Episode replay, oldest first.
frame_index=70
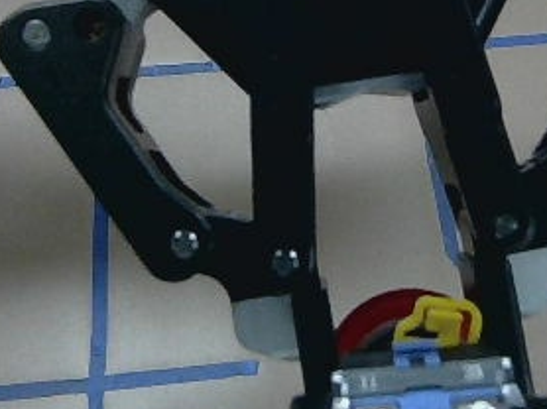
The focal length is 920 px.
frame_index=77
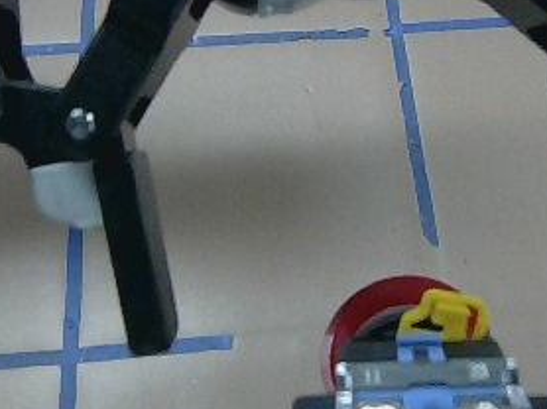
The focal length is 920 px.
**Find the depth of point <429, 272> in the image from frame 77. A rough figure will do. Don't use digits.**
sixty-one centimetres

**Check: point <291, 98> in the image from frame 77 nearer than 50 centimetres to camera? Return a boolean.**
false

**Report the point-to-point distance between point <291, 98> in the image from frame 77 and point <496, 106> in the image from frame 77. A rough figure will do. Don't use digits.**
fifteen centimetres

